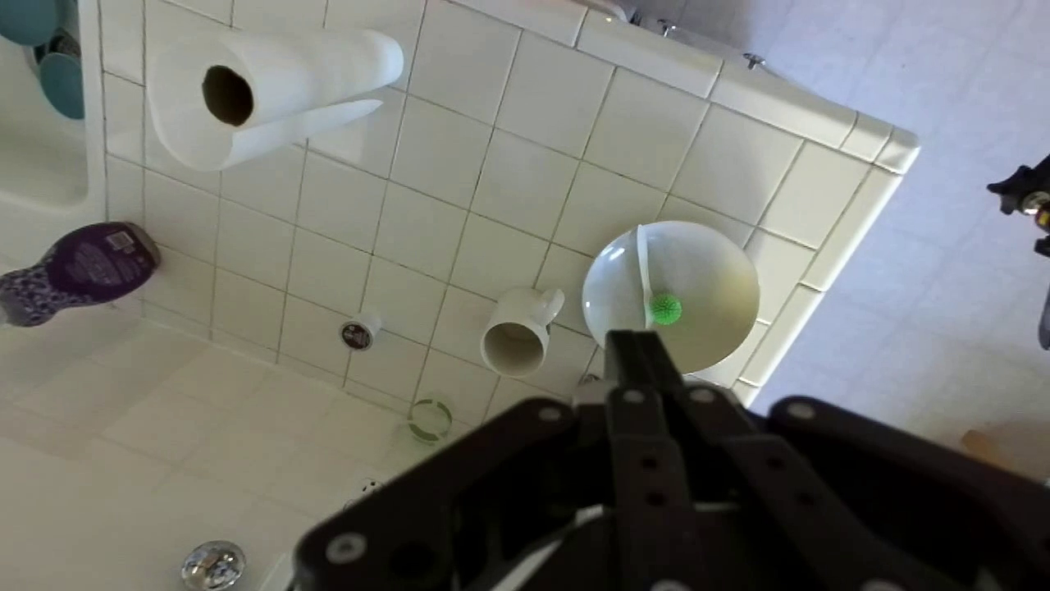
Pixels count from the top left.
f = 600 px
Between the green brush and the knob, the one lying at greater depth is the green brush.
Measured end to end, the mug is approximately 0.117 metres.
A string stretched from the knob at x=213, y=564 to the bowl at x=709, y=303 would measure 0.600 metres.
